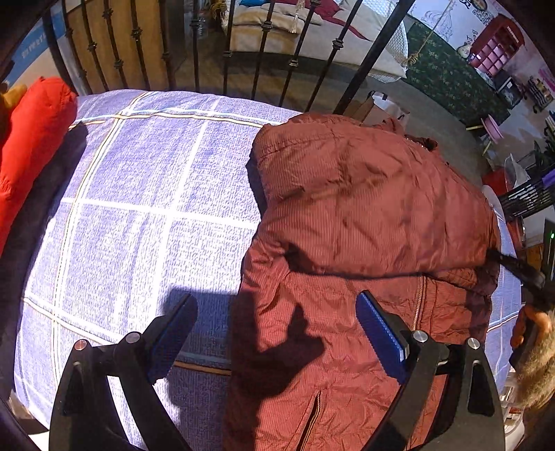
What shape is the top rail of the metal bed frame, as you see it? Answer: A curved arc
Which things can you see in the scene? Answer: I can see a reddish-brown jacket, a checked bedsheet, a red cushion, a metal bed frame, black gripper fingers, part of a person's hand, and household clutter in the background.
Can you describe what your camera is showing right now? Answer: I see a reddish-brown zippered jacket, partly folded over, lying on a bed with a pale checked sheet, with my gripper's fingers in front and another gripper at the right.
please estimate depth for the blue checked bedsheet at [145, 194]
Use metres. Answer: 0.209 m.
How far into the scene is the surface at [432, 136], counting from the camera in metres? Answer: 1.196 m.
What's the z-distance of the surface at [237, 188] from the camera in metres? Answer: 0.236 m.
